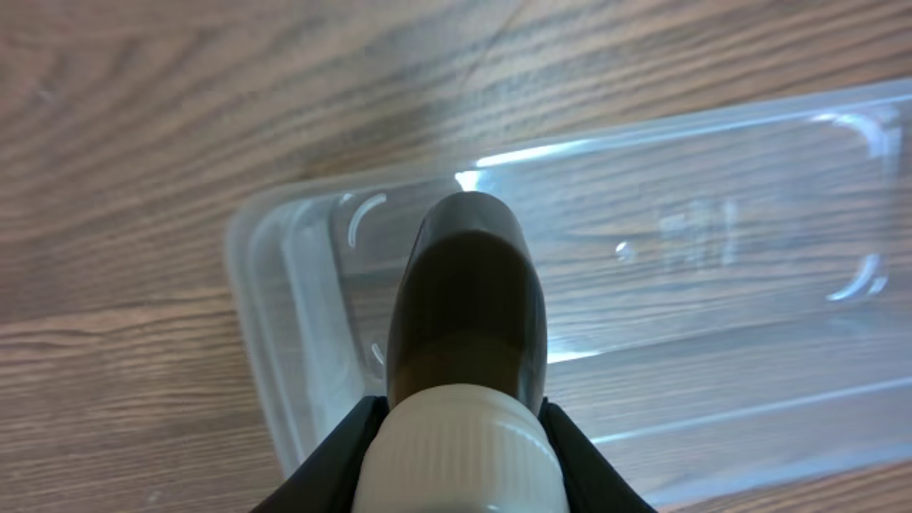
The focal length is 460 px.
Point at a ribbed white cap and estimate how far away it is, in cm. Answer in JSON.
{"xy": [460, 453], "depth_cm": 6.4}
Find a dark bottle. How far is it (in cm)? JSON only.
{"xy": [466, 329], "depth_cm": 9.2}
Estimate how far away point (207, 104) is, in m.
0.216
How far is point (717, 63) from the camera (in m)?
0.229
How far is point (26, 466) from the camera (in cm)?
25.2
